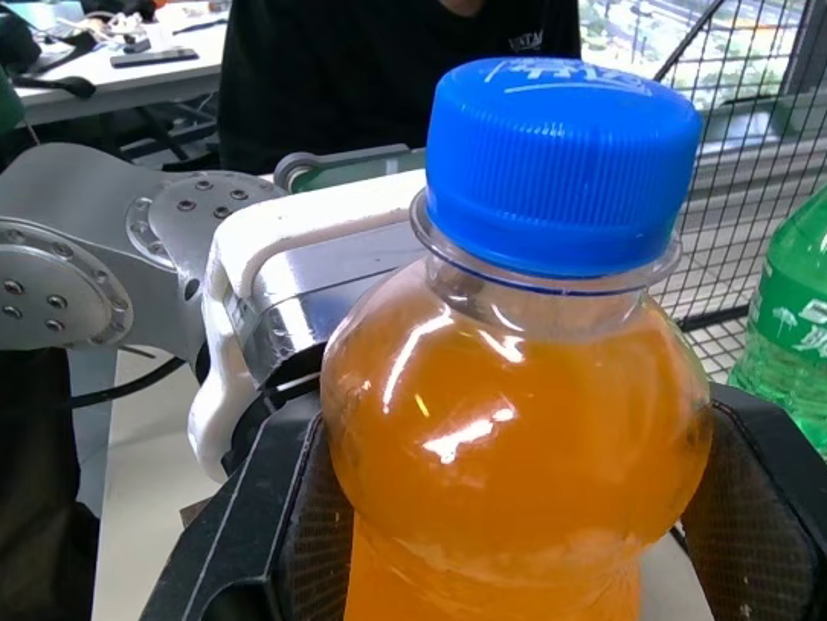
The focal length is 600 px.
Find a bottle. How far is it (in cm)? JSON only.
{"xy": [510, 458], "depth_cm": 7.0}
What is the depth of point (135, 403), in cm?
32.3
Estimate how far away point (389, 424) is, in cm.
7.3
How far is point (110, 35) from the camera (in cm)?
121.6
